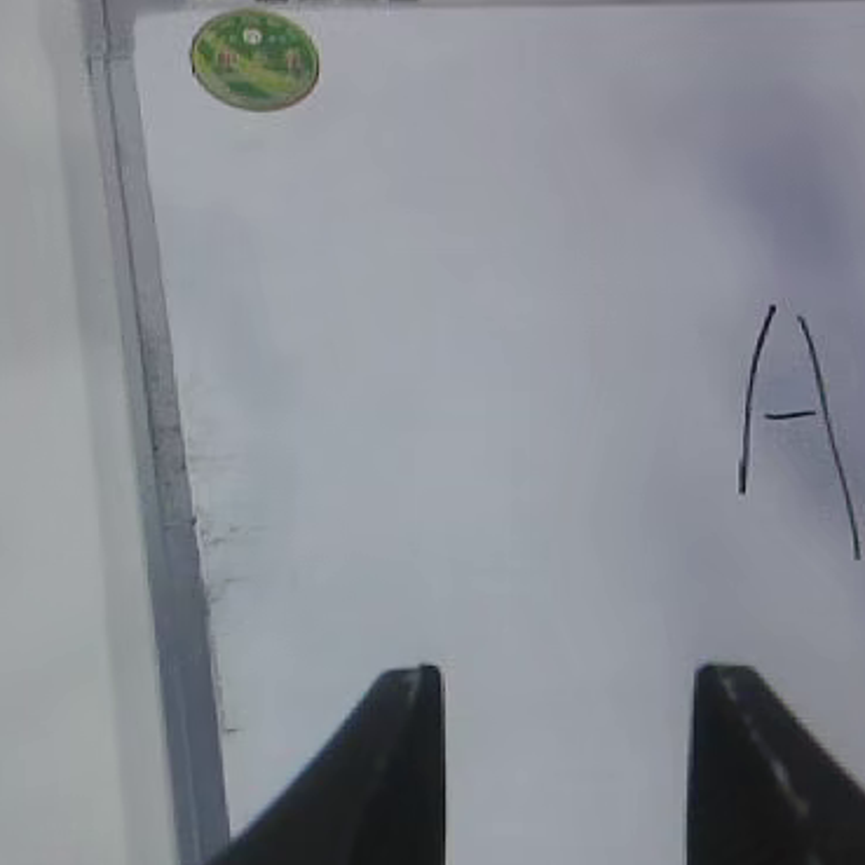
Q: lateral offset of the capital letter located at x=795, y=425 from the end effector's fingertips. right by 4.1 inches
Along the line the hand is pointing, how far ahead of the fingertips does the capital letter located at x=795, y=425 lie? 15.0 inches
